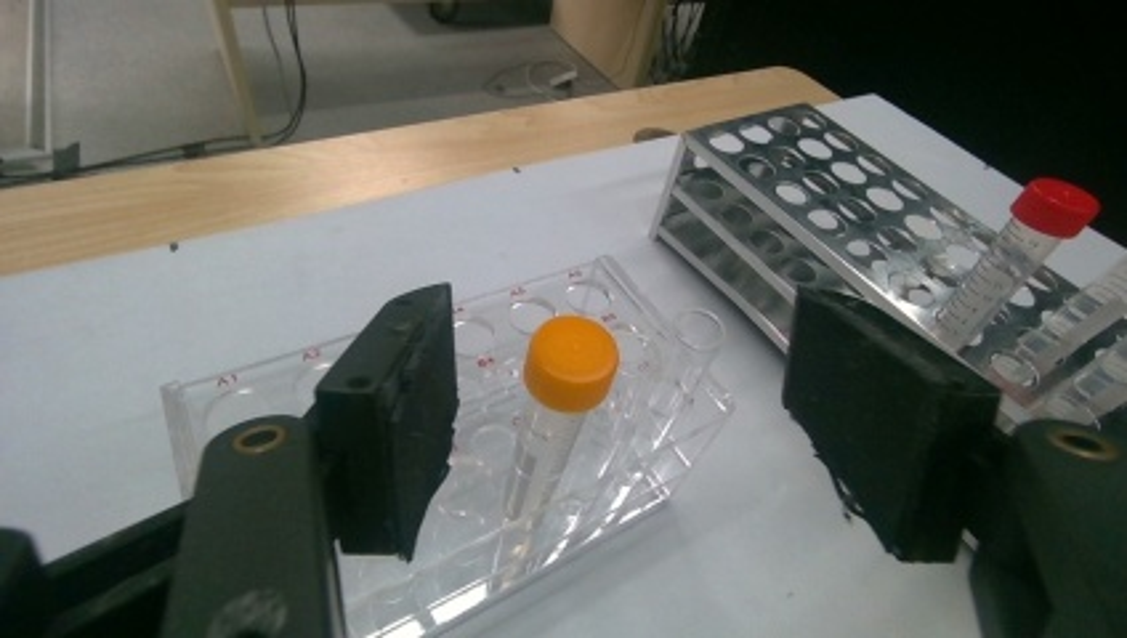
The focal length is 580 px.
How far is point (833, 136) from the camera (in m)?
0.328
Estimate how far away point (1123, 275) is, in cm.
21.8
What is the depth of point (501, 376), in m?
0.185
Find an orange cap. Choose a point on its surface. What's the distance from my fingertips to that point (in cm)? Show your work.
Where the fingertips would meet: pixel (614, 329), depth ≈ 11.2 cm
Orange cap: pixel (572, 349), depth ≈ 13.0 cm
Ahead = object depth − fingertip depth = 13.0 − 11.2 = 1.8 cm
Right of the fingertips ≈ -0.8 cm
Down from the fingertips ≈ 0.5 cm
Total distance = √(ahead² + right² + down²) = √(1.8² + (-0.8)² + 0.5²) = 2.0 cm
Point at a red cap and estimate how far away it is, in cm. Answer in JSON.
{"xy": [1053, 206], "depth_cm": 18.6}
